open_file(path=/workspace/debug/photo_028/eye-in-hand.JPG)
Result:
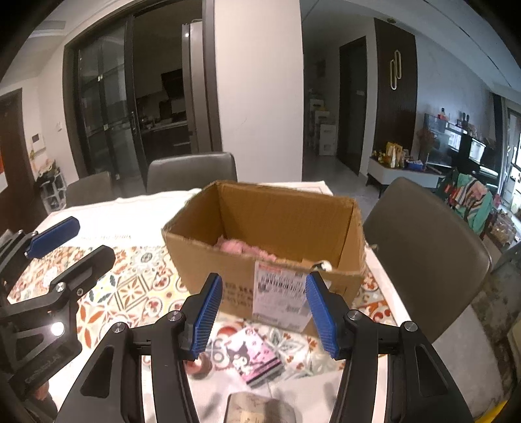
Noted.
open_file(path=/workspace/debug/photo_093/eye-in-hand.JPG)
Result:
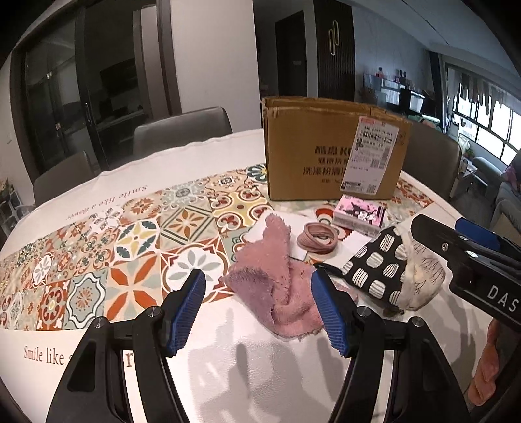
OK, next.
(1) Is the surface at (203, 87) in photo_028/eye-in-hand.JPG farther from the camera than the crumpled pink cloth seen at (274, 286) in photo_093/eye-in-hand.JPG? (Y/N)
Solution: Y.
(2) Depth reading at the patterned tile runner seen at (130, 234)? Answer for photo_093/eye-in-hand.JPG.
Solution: 28 centimeters.
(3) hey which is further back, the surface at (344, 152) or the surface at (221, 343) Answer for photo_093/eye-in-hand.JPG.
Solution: The surface at (344, 152).
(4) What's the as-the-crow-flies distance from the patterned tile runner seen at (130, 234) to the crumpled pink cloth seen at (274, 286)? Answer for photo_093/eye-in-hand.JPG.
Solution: 25 centimeters.
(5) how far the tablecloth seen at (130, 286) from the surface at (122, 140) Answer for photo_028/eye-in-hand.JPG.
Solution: 167 centimeters.
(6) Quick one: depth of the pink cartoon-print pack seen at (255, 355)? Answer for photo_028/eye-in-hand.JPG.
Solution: 21 centimeters.
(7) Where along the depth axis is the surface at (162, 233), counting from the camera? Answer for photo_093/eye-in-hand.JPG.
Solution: 28 centimeters.
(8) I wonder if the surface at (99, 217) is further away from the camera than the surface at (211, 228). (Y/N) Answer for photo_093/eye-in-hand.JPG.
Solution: Y.
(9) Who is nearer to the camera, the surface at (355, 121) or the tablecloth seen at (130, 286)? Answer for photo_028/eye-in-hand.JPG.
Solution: The tablecloth seen at (130, 286).
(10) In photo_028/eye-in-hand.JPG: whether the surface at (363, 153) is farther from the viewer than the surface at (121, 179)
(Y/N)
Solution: Y.
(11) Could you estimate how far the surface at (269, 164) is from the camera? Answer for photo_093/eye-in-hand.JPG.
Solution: 28 centimeters.
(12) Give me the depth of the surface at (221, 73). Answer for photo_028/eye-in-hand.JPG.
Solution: 104 centimeters.
